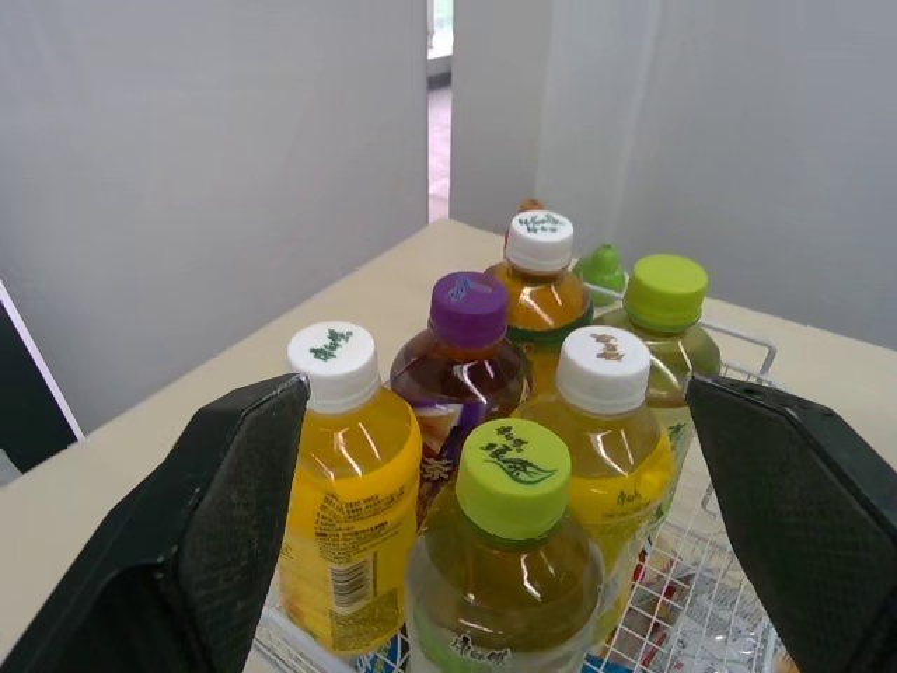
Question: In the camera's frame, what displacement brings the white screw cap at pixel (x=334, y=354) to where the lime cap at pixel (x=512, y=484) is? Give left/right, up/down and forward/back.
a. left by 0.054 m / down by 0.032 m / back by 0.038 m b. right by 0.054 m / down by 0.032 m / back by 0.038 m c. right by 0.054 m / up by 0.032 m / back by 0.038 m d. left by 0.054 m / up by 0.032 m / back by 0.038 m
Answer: b. right by 0.054 m / down by 0.032 m / back by 0.038 m

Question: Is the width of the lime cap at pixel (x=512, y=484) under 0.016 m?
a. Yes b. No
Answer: b. No

